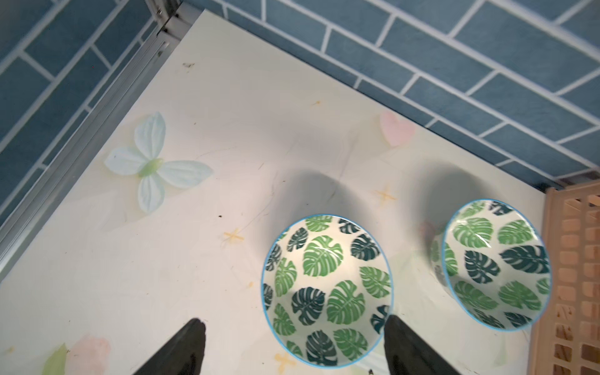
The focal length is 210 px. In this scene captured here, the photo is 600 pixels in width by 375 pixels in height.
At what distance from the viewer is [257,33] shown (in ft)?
0.97

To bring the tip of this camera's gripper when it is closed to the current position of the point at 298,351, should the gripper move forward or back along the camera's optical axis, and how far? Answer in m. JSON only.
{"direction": "forward", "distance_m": 0.087}

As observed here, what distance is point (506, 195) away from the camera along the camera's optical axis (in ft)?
0.99

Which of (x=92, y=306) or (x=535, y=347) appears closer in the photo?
(x=92, y=306)

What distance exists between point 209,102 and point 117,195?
0.481 feet

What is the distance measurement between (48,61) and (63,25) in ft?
0.15

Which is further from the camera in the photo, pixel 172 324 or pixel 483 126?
pixel 483 126

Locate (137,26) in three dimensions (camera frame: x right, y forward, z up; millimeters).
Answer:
(-226, 302, 231)

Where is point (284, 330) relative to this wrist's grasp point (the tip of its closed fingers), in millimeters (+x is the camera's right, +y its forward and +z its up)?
(-9, 101, -65)

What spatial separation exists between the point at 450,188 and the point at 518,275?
0.375 ft

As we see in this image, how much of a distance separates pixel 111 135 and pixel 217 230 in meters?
0.17

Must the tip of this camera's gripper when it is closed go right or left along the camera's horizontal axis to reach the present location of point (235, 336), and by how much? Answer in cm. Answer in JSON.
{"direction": "left", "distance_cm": 6.2}

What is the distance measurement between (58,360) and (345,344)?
273 millimetres

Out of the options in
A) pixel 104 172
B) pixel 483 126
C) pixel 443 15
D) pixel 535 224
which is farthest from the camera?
pixel 535 224

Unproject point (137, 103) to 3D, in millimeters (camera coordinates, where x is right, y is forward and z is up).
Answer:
(-195, 261, 110)

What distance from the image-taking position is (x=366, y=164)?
0.922 feet

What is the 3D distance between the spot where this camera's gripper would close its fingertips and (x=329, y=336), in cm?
14.1

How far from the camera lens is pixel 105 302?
0.698 ft

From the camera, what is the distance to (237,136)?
0.27 m

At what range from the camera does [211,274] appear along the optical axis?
23.0 cm

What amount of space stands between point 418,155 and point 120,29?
448 millimetres

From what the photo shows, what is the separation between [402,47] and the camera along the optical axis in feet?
0.77

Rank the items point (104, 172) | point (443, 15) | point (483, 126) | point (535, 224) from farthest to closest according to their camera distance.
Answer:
point (535, 224), point (483, 126), point (104, 172), point (443, 15)

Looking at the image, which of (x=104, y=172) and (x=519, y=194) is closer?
(x=104, y=172)

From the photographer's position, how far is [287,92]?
289mm

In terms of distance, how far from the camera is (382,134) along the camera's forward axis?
29.4 cm

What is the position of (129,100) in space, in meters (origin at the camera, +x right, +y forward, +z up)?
(-0.209, 0.266, 0.116)
